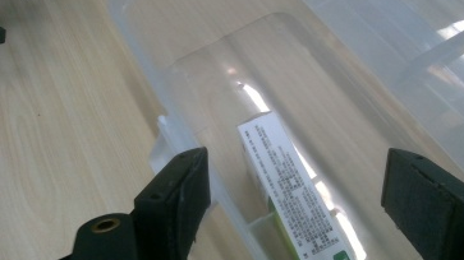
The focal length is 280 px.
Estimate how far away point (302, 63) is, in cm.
31.0
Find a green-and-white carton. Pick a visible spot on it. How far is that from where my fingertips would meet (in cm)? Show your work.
Where the fingertips would meet: at (292, 162), depth ≈ 11.2 cm
Green-and-white carton: at (301, 204), depth ≈ 16.5 cm
Forward = object depth - fingertip depth = 16.5 - 11.2 = 5.3 cm
Right of the fingertips ≈ 0.9 cm
Down from the fingertips ≈ 2.8 cm
Distance = sqrt(forward^2 + right^2 + down^2) = sqrt(5.3^2 + 0.9^2 + 2.8^2) = 6.1 cm
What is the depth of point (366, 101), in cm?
29.4
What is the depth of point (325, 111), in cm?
29.0
